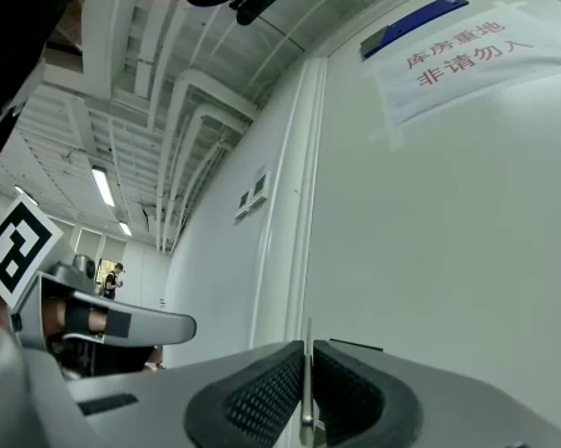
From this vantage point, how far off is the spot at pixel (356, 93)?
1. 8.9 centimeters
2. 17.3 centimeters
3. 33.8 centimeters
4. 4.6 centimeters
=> 3
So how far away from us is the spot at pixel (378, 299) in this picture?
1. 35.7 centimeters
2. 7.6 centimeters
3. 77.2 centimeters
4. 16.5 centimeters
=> 4
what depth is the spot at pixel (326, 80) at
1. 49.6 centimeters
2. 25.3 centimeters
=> 1
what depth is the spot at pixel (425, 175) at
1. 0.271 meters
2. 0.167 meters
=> 2
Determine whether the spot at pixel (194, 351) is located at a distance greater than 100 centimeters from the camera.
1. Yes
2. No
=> 2
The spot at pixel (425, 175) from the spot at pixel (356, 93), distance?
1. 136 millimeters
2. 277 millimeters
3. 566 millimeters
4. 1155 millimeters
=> 2
